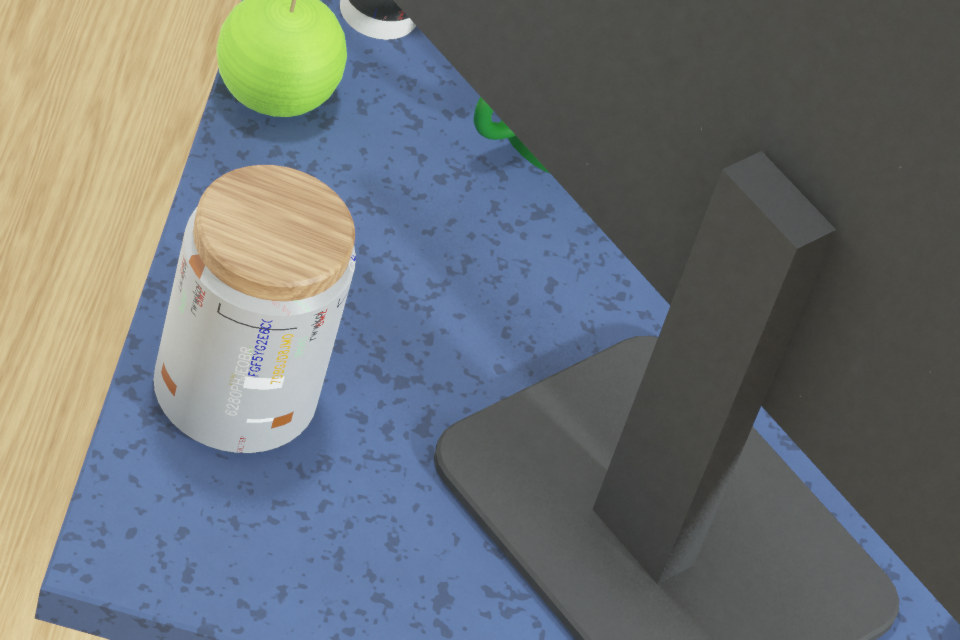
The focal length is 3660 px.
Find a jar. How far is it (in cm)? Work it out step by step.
Pixel: (255, 308)
Edges: (219, 449), (290, 168)
Size in pixels = √((290 - 219)² + (449 - 168)²) = 290 px
True size ≈ 15.5 cm
Distance = focal length × true size / size in pixels = 3660 × 15.5 / 290 = 195.6 cm
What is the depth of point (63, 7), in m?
3.17
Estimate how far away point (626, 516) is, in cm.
189.4
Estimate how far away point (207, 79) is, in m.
3.15
